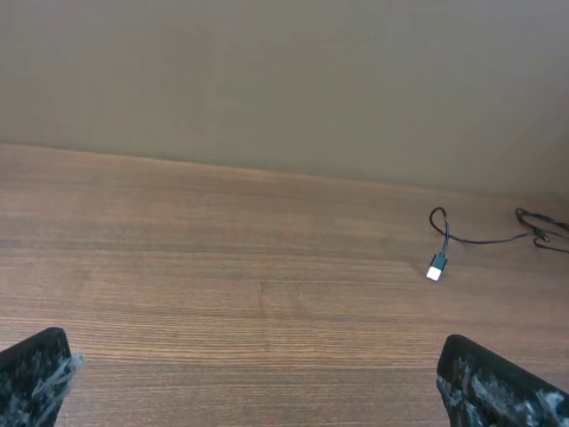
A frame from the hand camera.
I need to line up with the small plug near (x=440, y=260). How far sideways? Right: 21.2 cm.
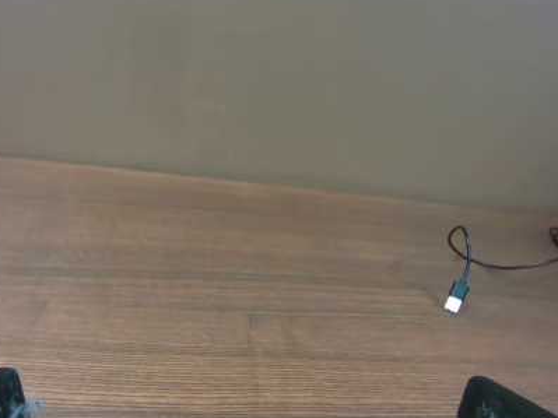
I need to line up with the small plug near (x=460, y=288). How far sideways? Right: 21.2 cm.
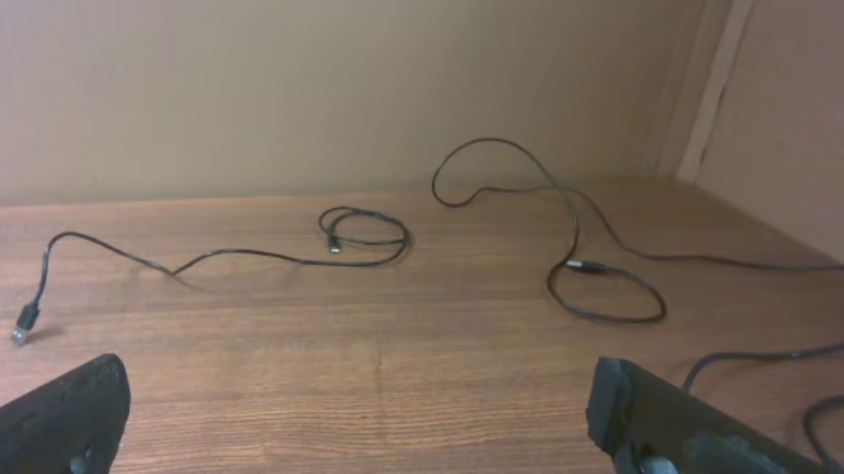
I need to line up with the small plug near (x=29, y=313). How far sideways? Left: 26.8 cm.
